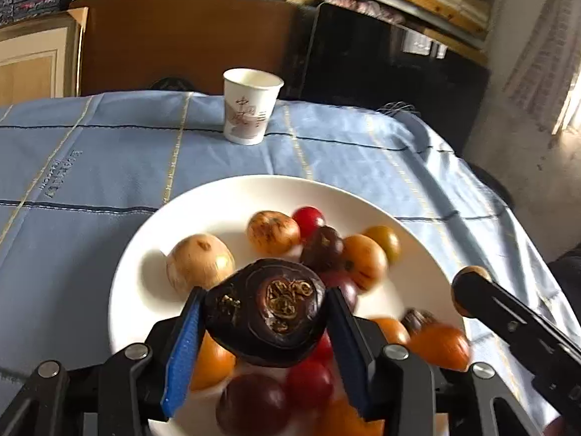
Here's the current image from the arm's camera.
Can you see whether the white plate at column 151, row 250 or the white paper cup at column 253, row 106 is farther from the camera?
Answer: the white paper cup
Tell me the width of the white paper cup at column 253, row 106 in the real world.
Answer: about 2.4 inches
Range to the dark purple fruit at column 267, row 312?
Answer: about 4.1 inches
